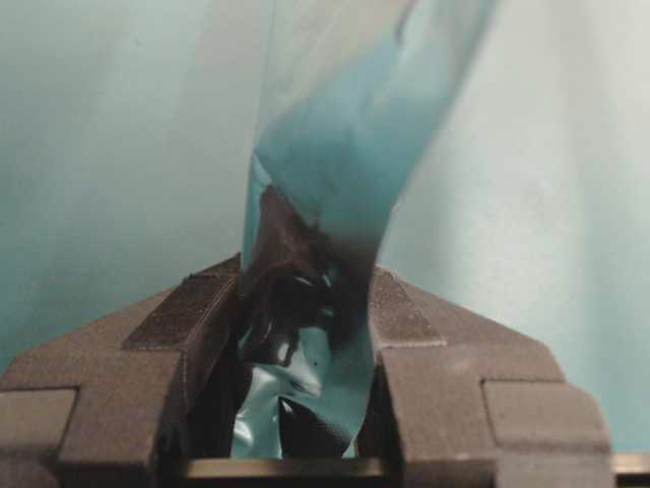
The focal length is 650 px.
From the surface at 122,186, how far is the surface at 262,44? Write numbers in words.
Seven centimetres.

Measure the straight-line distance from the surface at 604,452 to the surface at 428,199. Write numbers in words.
Thirteen centimetres.

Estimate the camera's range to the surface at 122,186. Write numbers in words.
Eighteen centimetres.

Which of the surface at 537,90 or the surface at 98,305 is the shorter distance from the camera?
The surface at 98,305.

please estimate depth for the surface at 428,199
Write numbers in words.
Twenty centimetres.

